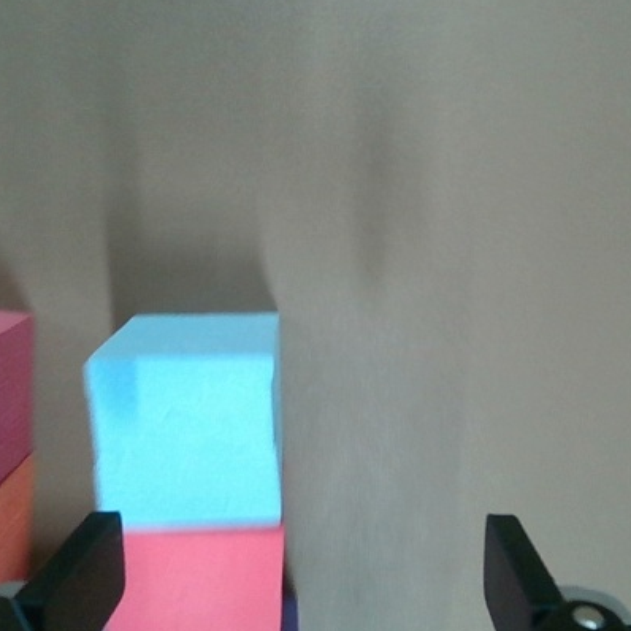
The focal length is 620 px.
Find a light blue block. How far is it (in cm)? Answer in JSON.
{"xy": [187, 414], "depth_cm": 18.9}
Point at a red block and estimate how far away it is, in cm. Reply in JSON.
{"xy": [200, 596], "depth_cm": 20.4}
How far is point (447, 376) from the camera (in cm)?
26.3
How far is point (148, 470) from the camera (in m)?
0.19
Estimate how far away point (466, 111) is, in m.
0.24
